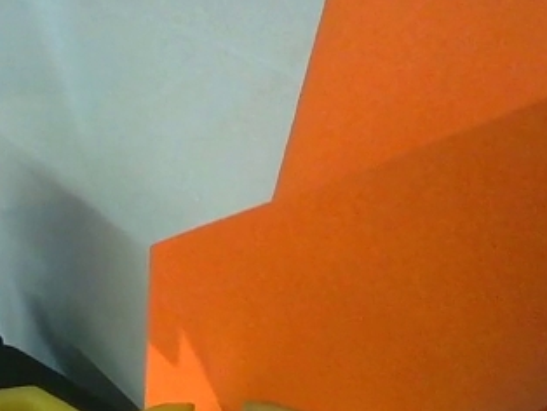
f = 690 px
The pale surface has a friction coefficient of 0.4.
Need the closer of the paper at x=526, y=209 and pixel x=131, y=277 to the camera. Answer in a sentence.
Between the paper at x=526, y=209 and pixel x=131, y=277, the one more in the foreground is the paper at x=526, y=209.
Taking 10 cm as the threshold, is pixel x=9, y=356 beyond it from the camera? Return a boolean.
true
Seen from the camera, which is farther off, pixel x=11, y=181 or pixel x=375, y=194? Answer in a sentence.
Between pixel x=11, y=181 and pixel x=375, y=194, the more distant from the lens is pixel x=11, y=181.
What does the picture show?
A close view of flat, straight-edged orange material beside a pale blue-grey surface, with shadows and bits of yellow and black at the bottom.
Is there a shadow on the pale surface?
Yes, on the left
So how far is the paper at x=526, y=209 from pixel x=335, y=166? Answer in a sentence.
The actual distance between the paper at x=526, y=209 and pixel x=335, y=166 is close to 3.1 cm.
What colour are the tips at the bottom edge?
Yellow
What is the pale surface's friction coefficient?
The pale surface's friction coefficient is 0.4.
